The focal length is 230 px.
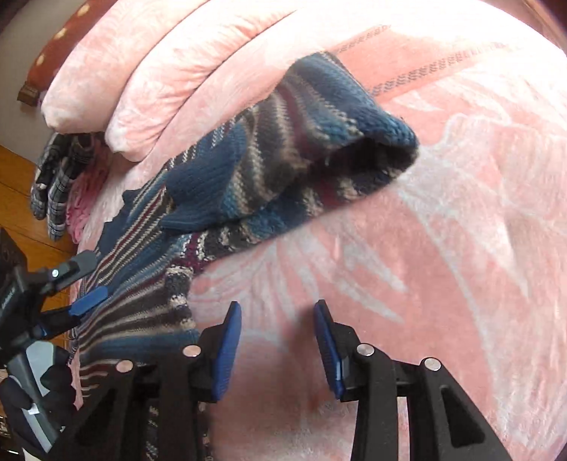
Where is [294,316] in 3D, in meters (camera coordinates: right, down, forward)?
(0.007, 0.049, 0.126)

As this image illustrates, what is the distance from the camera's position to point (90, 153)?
595mm

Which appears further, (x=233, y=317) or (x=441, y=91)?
(x=441, y=91)

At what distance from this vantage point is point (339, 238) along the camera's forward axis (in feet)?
0.426

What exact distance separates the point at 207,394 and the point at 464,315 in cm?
11.4

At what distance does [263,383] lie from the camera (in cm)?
11.9

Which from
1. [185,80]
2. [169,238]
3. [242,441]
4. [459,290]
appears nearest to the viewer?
[459,290]

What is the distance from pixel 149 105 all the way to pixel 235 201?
407 millimetres

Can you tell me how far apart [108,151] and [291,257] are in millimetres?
1081

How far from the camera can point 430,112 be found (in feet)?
0.409

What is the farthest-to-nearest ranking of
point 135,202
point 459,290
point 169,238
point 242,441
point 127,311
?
1. point 135,202
2. point 127,311
3. point 169,238
4. point 242,441
5. point 459,290

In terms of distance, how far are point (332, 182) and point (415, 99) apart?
103mm

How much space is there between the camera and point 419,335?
0.088 m

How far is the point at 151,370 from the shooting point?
63 millimetres

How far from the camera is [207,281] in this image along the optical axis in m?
0.175

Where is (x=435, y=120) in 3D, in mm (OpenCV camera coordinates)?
(104, -77, 121)

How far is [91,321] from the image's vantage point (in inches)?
12.50

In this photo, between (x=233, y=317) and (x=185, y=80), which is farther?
(x=185, y=80)

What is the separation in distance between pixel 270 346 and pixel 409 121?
0.174 metres

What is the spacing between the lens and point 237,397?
0.122m

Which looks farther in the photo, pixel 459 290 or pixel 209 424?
pixel 209 424

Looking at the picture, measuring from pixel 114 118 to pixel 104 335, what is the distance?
43.7 cm

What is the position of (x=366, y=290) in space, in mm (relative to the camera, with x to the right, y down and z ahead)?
(43, 30, 111)
